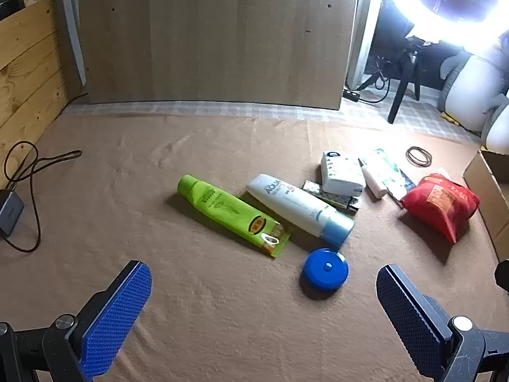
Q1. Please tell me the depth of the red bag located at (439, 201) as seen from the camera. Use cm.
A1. 31.7 centimetres.

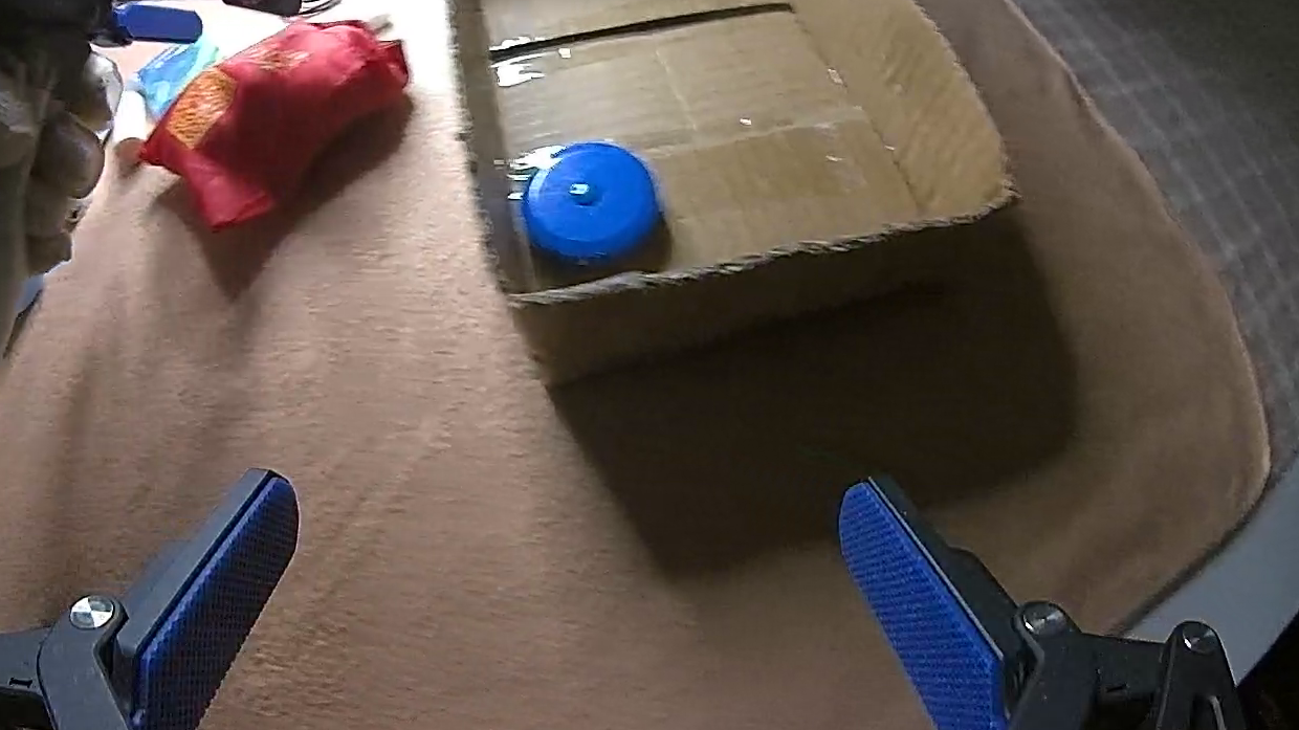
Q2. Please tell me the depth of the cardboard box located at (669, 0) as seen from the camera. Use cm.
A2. 29.8 centimetres.

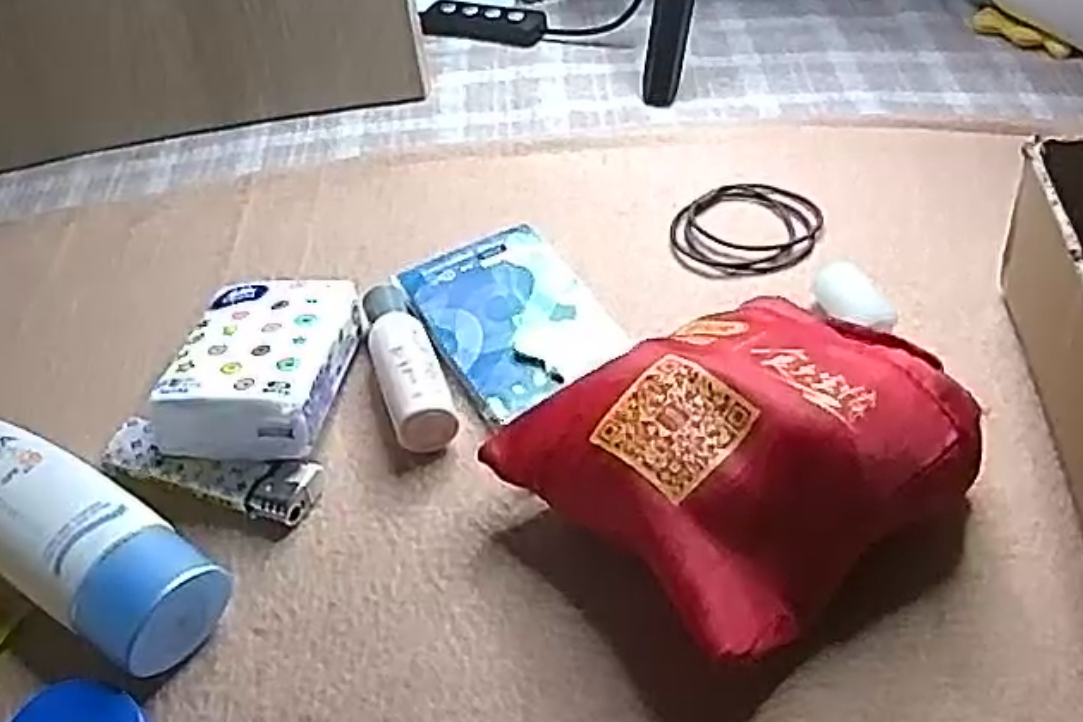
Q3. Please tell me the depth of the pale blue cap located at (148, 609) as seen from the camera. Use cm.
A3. 29.2 centimetres.

